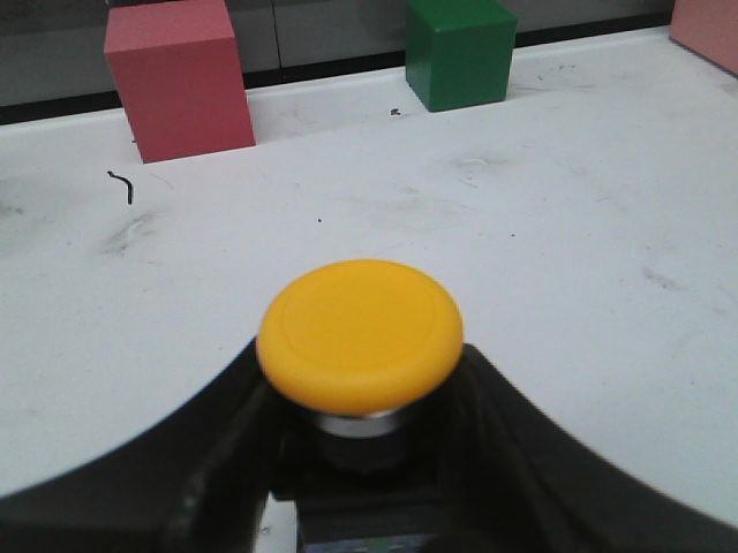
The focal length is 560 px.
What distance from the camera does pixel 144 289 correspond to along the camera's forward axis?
0.230 meters

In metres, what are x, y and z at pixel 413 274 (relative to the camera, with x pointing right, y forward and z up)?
(0.009, 0.113, -0.005)

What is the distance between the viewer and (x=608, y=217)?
0.259m

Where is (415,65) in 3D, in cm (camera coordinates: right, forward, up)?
(2.8, 34.2, 11.2)

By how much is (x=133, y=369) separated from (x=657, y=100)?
1.048 feet

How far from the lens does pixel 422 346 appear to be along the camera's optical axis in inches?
3.89

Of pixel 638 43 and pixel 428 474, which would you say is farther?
pixel 638 43

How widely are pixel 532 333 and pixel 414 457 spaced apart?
0.358 ft

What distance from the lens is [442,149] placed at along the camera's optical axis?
1.002 feet

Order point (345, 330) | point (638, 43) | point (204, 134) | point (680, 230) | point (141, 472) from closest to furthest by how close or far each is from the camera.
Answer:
point (141, 472)
point (345, 330)
point (680, 230)
point (204, 134)
point (638, 43)

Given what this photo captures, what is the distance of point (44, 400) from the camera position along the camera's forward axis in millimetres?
191

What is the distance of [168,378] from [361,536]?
108mm

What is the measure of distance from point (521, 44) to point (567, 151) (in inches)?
5.64

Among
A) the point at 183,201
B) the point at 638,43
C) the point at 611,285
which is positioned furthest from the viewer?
the point at 638,43

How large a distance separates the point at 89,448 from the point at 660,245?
9.05 inches

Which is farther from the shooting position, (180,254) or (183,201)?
(183,201)

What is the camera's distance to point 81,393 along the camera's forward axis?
0.193m

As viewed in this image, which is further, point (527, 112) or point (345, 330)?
point (527, 112)

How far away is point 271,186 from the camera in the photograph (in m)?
0.283

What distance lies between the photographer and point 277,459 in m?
0.109

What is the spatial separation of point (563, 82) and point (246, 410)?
0.334m

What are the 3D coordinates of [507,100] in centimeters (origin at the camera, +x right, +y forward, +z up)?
(8.4, 34.5, 9.1)

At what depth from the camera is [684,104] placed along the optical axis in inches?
13.24
